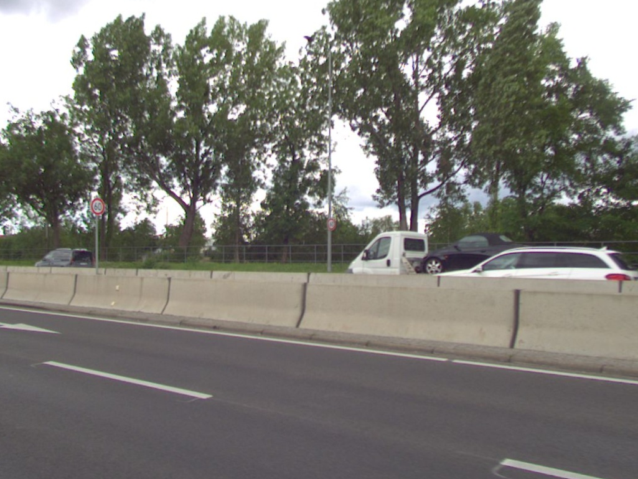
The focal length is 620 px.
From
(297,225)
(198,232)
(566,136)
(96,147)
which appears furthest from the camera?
(198,232)

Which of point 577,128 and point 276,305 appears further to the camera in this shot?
point 577,128

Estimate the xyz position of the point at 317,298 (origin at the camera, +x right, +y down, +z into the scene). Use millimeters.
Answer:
(-33, 943, 10238)

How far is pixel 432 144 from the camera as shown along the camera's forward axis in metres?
36.3

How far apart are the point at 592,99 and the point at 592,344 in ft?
89.4

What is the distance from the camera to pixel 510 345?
26.9ft

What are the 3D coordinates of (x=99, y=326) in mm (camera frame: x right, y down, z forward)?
(-4228, 1613, 11615)

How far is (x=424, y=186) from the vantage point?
120 feet

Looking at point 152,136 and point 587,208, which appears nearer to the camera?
point 587,208

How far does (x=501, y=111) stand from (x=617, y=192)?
8.83 m

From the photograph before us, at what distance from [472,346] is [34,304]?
1141 centimetres

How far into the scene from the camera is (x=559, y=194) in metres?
32.8

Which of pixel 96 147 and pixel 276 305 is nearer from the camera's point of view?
pixel 276 305

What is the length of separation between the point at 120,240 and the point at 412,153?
37.8 m

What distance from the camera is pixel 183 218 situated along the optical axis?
184 feet

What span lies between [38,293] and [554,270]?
12447mm

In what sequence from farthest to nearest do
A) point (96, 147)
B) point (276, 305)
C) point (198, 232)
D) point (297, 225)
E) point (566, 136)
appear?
point (198, 232)
point (96, 147)
point (297, 225)
point (566, 136)
point (276, 305)

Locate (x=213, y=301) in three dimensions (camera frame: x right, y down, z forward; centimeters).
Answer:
(-201, 114, 1165)

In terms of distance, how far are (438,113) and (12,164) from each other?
29343 millimetres

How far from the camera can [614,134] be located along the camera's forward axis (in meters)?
32.3

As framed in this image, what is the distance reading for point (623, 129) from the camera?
3202 centimetres

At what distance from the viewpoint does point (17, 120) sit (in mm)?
46022

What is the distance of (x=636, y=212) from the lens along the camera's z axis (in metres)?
33.4
